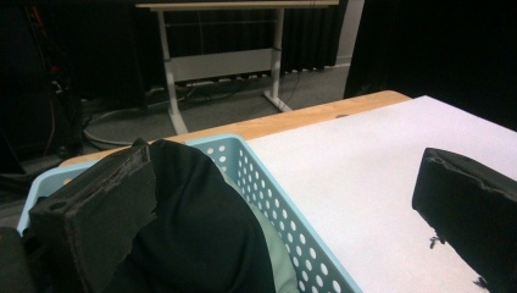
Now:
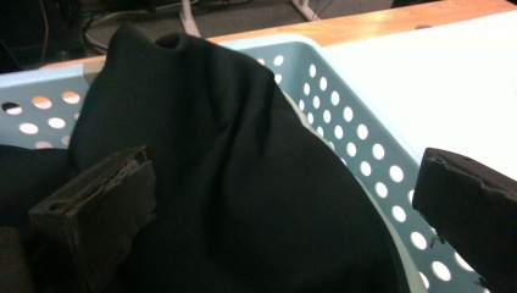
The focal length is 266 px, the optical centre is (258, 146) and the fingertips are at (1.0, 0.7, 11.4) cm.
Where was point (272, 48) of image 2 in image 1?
[216, 141]
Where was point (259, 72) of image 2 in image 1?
[201, 157]
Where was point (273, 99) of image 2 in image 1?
[209, 169]
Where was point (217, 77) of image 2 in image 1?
[180, 159]
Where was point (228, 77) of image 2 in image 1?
[186, 159]
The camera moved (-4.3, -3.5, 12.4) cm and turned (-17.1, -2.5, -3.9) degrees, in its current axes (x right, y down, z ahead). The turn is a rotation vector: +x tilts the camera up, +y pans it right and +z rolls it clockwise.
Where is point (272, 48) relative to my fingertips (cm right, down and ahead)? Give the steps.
In image 1: (216, 141)
Lens distortion: small
Corrected for the turn = (216, 141) rotated by (17.1, 2.5, 3.9) degrees = (229, 56)
Parallax in x = 229 - 272 = -43 px
Pixels from centre = 229 - 258 = -29 px
Depth = (focal length * move right - pixels from centre * move ahead) / parallax = (266 * (-4.3) - (-29) * 12.4) / (-43) = (-1143.8 - (-359.6)) / (-43) = -784.2 / (-43) = 18.2 cm
Right of the camera = (x - centre x) * depth / focal length = (272 - 258) * 18.2 / 266 = 1.0 cm
Down from the camera = (y - centre y) * depth / focal length = (48 - 146) * 18.2 / 266 = -6.7 cm
From the fingertips = (right, down, depth) - fingertips = (1.0, -6.7, 18.2) - (1.0, 0.7, 11.4) = (0.0, -7.4, 6.8) cm
Between the fingers? no
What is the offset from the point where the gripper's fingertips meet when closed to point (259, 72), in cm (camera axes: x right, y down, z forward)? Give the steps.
In image 1: (201, 157)
Lens distortion: small
Corrected for the turn = (201, 157) rotated by (17.1, 2.5, 3.9) degrees = (213, 73)
Parallax in x = 213 - 259 = -46 px
Pixels from centre = 213 - 258 = -45 px
Depth = (focal length * move right - pixels from centre * move ahead) / parallax = (266 * (-4.3) - (-45) * 12.4) / (-46) = (-1143.8 - (-558)) / (-46) = -585.8 / (-46) = 12.7 cm
Right of the camera = (x - centre x) * depth / focal length = (259 - 258) * 12.7 / 266 = 0.0 cm
Down from the camera = (y - centre y) * depth / focal length = (72 - 146) * 12.7 / 266 = -3.5 cm
From the fingertips = (right, down, depth) - fingertips = (0.0, -3.5, 12.7) - (1.0, 0.7, 11.4) = (-1.0, -4.2, 1.3) cm
Between the fingers? no
